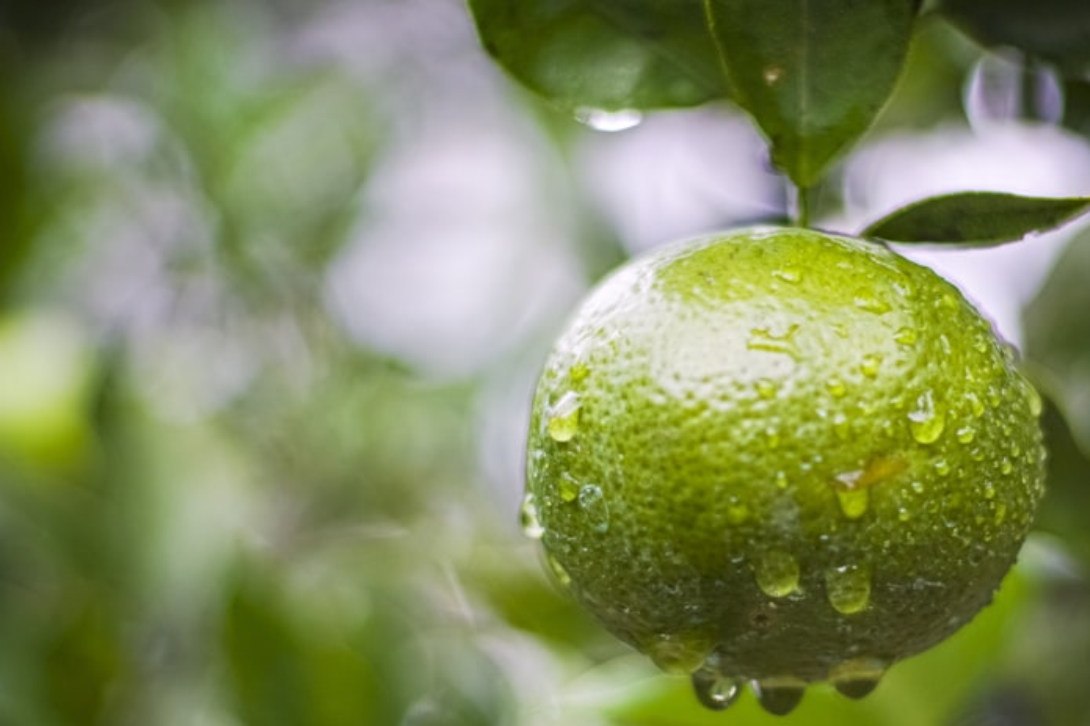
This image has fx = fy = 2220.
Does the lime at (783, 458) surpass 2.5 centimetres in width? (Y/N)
Y
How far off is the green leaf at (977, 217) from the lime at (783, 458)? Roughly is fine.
~4 centimetres
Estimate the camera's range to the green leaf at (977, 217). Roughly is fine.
Maybe 25 centimetres.
